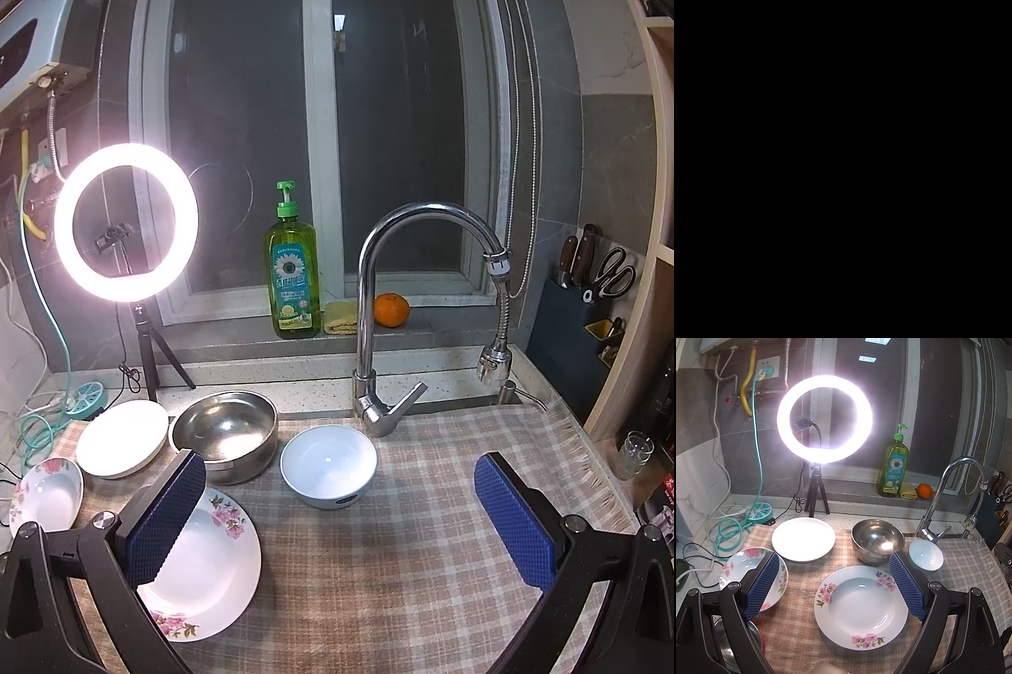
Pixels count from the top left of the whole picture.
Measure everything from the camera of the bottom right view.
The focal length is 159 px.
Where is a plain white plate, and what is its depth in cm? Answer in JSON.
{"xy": [803, 539], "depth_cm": 46.4}
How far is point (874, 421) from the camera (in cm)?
57.4
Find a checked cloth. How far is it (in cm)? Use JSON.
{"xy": [796, 635], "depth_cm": 23.7}
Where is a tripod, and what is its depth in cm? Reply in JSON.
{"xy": [824, 418], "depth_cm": 55.2}
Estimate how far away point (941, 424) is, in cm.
54.3
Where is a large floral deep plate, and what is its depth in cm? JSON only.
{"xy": [860, 607], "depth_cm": 29.5}
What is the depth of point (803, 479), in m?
0.585
